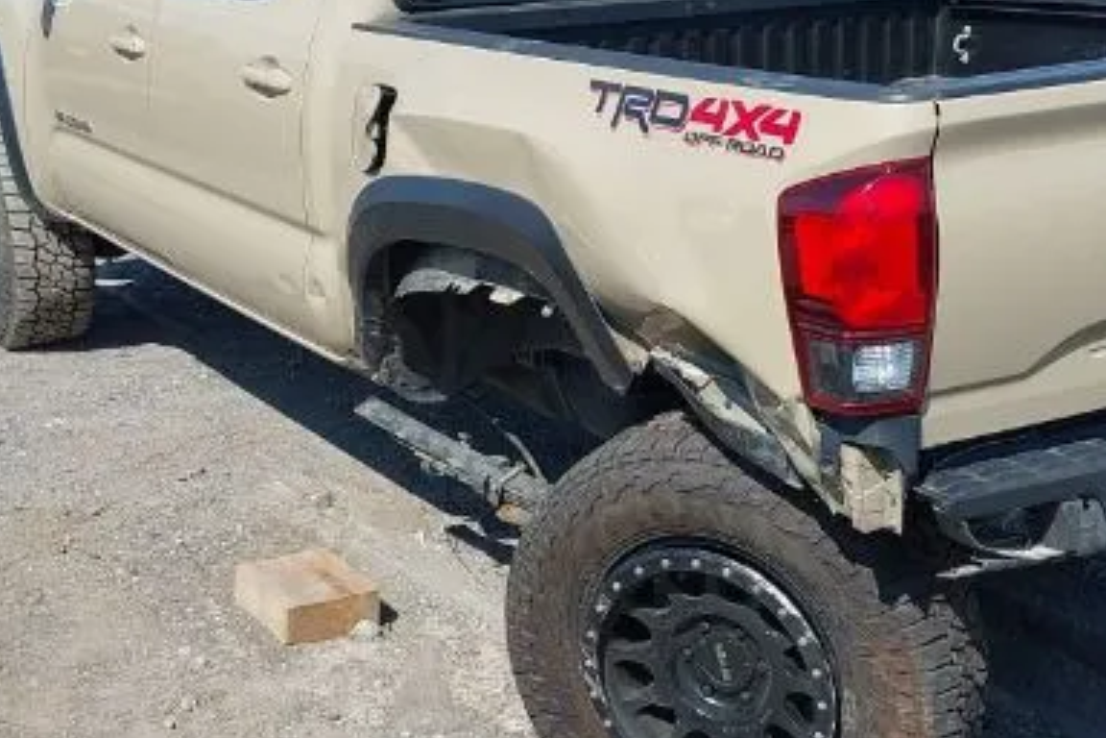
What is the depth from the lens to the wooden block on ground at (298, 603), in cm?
466.4
